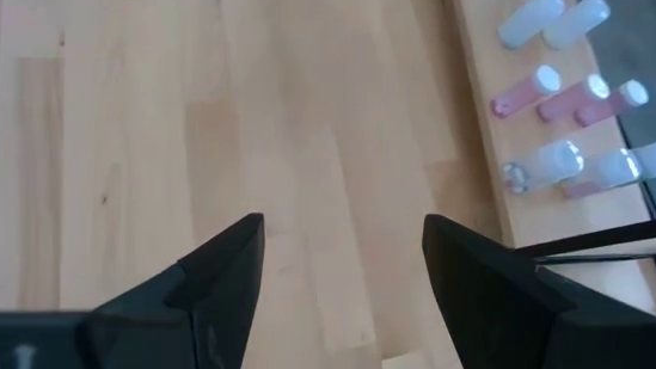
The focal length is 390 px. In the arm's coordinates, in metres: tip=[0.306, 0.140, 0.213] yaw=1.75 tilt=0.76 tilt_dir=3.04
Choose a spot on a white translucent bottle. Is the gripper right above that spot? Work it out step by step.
White translucent bottle: pixel (555, 163)
Where the gripper would land: (256, 281)
Error right in the image ≈ 0.235 m
Error up in the image ≈ 0.094 m
Image right, in the arm's axes = (cos(yaw), sin(yaw)) = (cos(1.75), sin(1.75)) = (-0.178, 0.984)
Image up, in the arm's axes = (-sin(yaw), cos(yaw)) = (-0.984, -0.178)
Move = error right * image right + error up * image up = 0.235 * (-0.178, 0.984) + 0.094 * (-0.984, -0.178) = (-0.134, 0.215) m
New position = tip + move = (0.306, 0.140) + (-0.134, 0.215) = (0.172, 0.355) m
Length of the move = sqrt((-0.134)^2 + 0.215^2) = 0.253 m
Lined up (within 0.02 m)? 0.253 >= 0.02, so no
